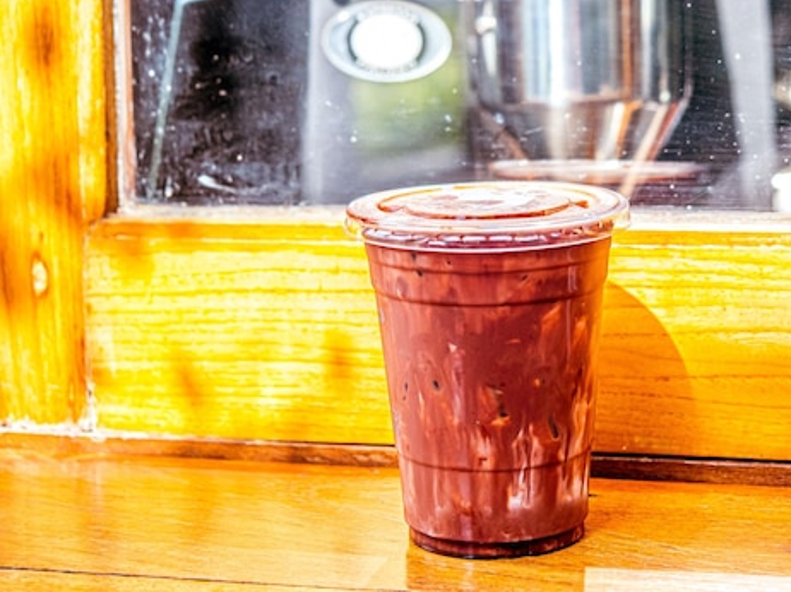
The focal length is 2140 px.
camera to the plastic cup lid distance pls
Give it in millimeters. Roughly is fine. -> 753 mm
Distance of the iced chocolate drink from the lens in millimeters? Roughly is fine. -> 753 mm
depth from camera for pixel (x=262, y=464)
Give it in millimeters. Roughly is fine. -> 894 mm
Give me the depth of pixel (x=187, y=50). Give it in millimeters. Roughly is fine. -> 933 mm
